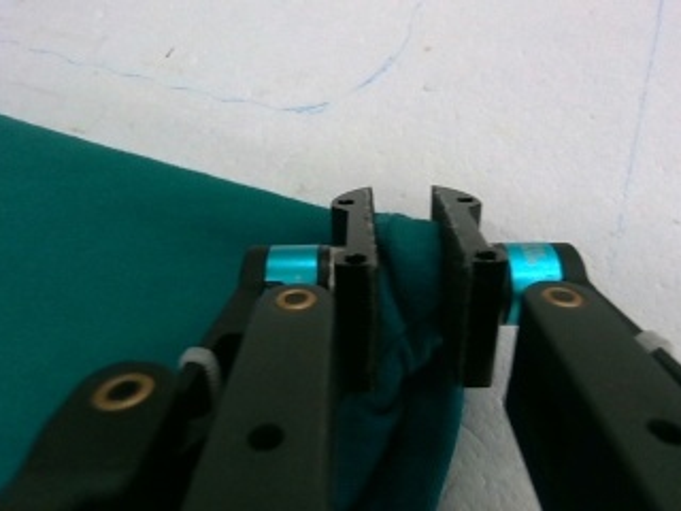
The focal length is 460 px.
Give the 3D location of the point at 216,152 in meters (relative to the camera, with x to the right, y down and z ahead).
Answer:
(-0.036, -0.030, 0.138)

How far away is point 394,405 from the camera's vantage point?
0.089 meters

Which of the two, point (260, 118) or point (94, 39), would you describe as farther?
point (94, 39)

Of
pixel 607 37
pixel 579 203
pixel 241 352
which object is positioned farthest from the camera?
pixel 607 37

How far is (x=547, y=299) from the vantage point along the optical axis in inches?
2.79

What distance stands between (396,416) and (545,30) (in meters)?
0.125

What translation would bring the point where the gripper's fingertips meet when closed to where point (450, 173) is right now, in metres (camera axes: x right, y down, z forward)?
(0.015, -0.029, 0.012)

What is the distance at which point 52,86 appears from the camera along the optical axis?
161mm

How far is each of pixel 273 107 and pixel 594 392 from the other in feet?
0.393

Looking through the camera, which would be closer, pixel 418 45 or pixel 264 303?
pixel 264 303

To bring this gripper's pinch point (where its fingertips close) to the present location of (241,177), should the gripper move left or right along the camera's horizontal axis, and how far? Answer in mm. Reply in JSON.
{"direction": "left", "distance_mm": 43}

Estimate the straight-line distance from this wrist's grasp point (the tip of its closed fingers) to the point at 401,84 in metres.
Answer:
0.064

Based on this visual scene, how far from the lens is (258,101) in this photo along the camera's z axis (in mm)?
145

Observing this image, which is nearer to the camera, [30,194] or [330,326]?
[330,326]

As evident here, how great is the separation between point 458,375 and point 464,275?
0.019 metres

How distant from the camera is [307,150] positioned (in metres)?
0.134

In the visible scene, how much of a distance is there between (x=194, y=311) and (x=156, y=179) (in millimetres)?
35

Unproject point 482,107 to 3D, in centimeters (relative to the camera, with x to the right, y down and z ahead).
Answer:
(4.1, -4.3, 13.1)

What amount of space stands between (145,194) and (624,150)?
0.123m

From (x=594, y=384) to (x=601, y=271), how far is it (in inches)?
2.44

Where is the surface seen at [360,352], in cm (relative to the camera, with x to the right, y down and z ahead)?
(0.4, 1.7, 8.1)

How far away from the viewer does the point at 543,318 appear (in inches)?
2.61

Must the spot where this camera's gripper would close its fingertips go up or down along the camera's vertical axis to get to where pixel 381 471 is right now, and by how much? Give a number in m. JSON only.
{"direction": "down", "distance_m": 0.034}

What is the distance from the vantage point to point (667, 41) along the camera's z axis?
0.132 metres

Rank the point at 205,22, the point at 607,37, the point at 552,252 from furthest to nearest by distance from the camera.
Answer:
the point at 205,22 → the point at 607,37 → the point at 552,252

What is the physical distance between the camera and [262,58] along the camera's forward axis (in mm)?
152

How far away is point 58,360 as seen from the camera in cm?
10.2
